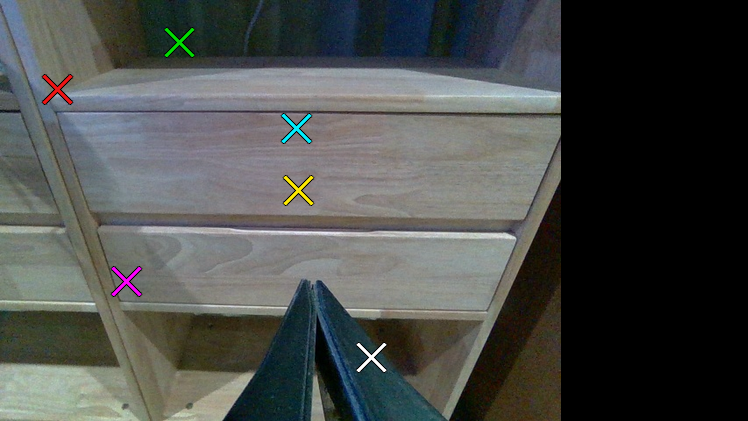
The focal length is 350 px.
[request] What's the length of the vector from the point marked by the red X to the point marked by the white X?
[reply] roughly 0.458 meters
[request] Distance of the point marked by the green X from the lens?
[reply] roughly 0.727 meters
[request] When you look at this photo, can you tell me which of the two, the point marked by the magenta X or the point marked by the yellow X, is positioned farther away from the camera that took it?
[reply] the point marked by the magenta X
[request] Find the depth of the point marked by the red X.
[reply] roughly 0.395 meters
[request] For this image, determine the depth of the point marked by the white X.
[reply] roughly 0.069 meters
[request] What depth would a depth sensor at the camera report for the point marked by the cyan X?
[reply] roughly 0.383 meters
